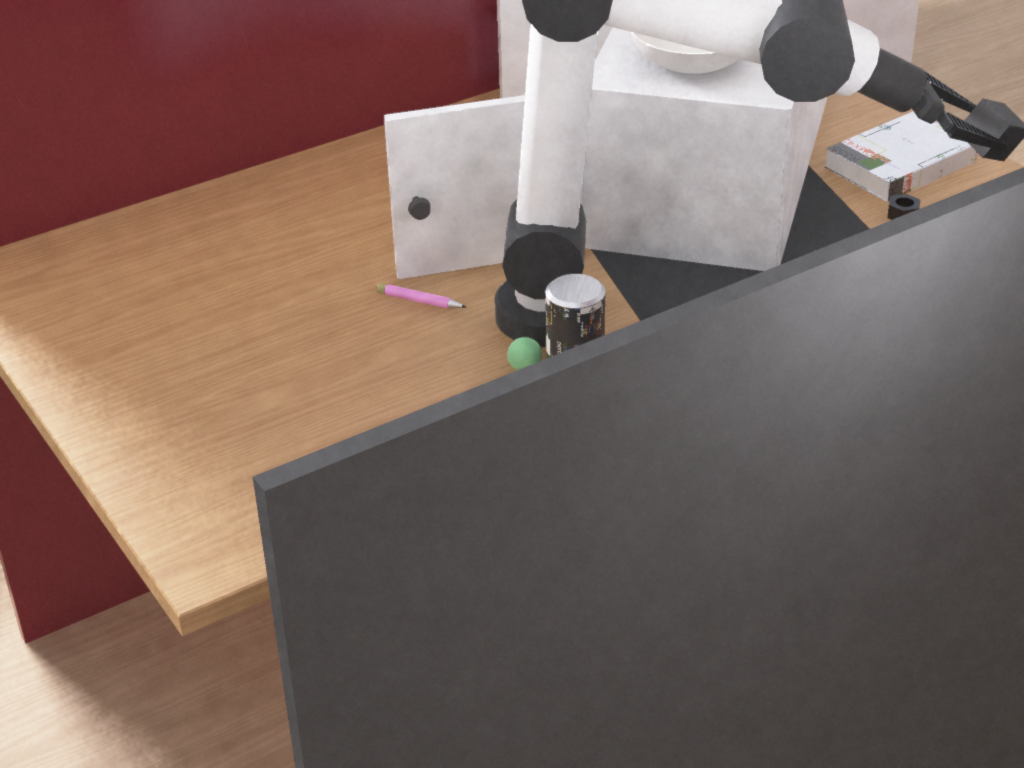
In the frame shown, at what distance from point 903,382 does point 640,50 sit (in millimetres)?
641

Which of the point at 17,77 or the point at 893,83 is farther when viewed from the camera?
the point at 17,77

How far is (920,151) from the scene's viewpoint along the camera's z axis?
231.8 cm

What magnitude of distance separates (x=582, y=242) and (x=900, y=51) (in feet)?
7.281

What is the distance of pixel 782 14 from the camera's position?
5.643ft

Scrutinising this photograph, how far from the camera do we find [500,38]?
246.1 centimetres

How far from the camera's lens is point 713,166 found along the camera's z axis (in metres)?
2.077

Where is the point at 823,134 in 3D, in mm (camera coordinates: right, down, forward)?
(437, -350, 2423)

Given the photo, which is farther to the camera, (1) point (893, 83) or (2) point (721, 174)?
(2) point (721, 174)

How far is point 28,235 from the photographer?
7.379 ft

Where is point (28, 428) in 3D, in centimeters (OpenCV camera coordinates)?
(-67.2, 6.2, 239.9)

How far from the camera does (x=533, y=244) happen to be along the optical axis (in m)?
1.950

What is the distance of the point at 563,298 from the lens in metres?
1.888

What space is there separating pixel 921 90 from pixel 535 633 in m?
0.729

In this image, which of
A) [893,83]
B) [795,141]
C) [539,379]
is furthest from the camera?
[795,141]

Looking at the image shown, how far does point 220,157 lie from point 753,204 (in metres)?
0.743

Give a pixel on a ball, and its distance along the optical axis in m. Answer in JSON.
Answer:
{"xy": [524, 353], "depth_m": 1.960}

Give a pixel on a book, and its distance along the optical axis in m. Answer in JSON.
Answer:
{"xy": [898, 156], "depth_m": 2.308}

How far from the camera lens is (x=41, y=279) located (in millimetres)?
2170
